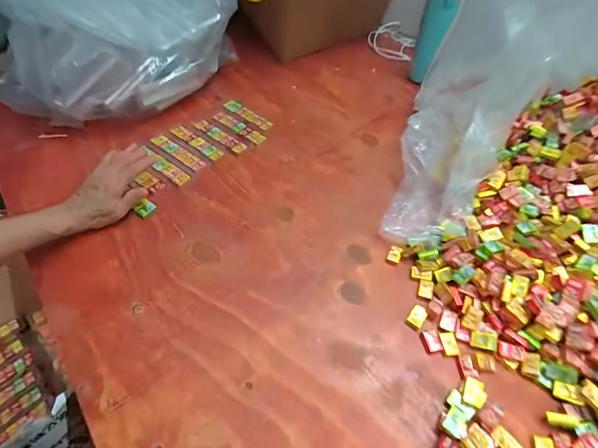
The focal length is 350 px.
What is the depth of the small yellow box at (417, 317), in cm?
41.9
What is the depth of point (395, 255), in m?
0.471
